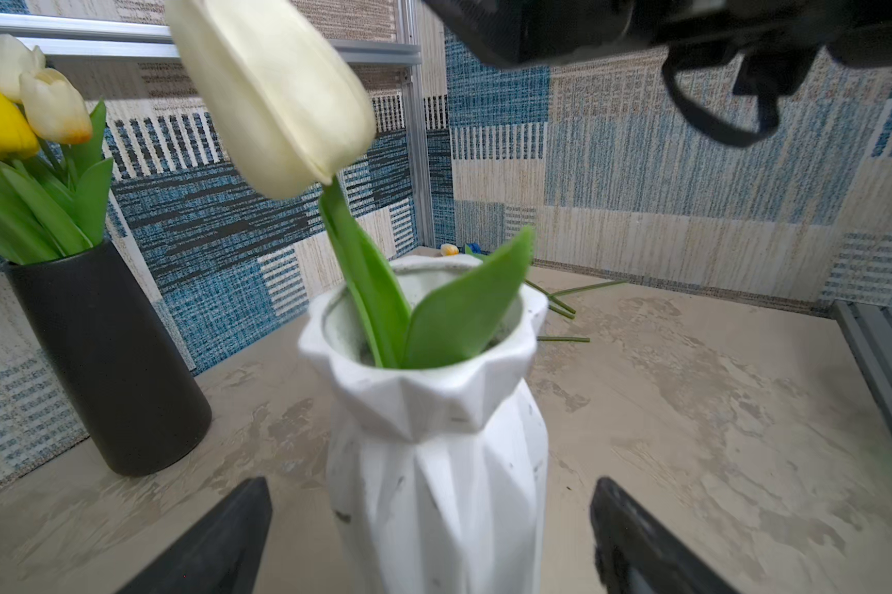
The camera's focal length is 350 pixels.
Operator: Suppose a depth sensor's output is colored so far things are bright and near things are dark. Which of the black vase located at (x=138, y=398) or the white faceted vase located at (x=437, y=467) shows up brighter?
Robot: the black vase
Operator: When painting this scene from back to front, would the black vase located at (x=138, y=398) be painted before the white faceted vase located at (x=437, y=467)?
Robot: yes
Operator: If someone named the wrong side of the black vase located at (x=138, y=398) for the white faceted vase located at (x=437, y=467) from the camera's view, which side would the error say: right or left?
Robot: left
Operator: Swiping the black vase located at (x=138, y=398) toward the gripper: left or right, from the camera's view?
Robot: right
